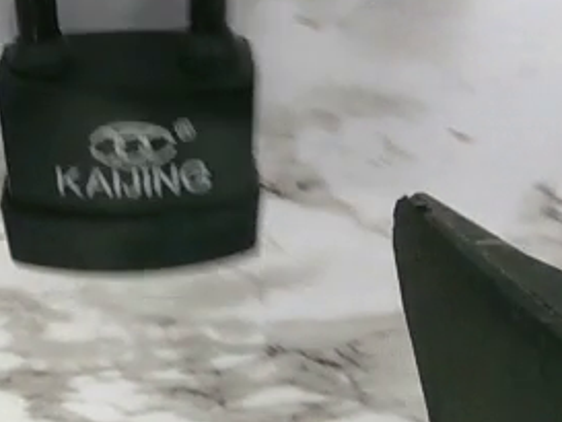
depth of the spot at pixel (353, 414) relative to the spot at pixel (431, 293), how much more
No need to be exact. roughly 6 inches
what depth is the spot at pixel (219, 248) at
No need to be exact. roughly 7 inches
What distance is the spot at pixel (89, 130) from the camera at? No need to be exact. roughly 6 inches
how far away is the spot at pixel (46, 357) from the spot at pixel (89, 130)
No need to be exact. roughly 4 inches
Camera-wise, the spot at pixel (46, 357) or the spot at pixel (295, 110), which is closer? the spot at pixel (295, 110)
